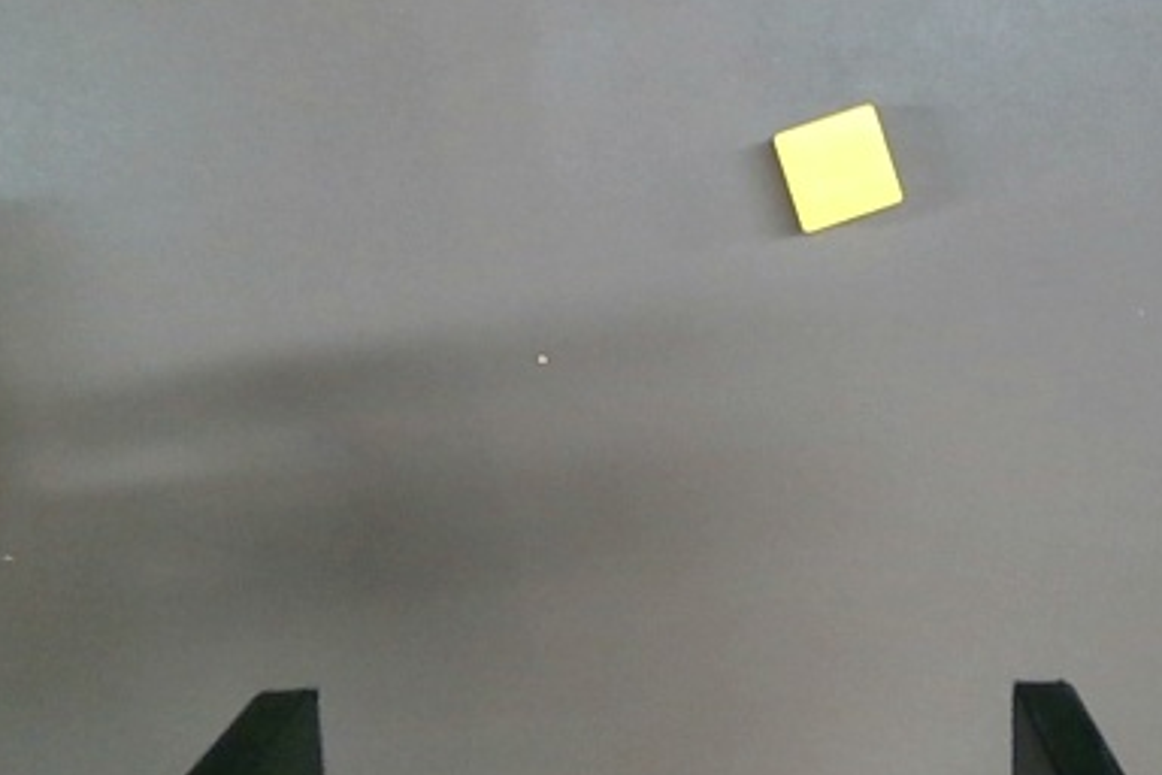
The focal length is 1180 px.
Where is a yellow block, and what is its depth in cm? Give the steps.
Position in the image: (836, 171)
Opposite edges: (784, 187), (890, 151)
Apparent size = sqrt((890 - 784)**2 + (187 - 151)**2) = 112 px
Physical size ~ 5.2 cm
Distance from the camera = focal length * physical size / apparent size = 1180 * 5.2 / 112 = 54.8 cm
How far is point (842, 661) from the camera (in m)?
0.628
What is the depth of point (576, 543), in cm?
62.4
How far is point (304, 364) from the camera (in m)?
0.616
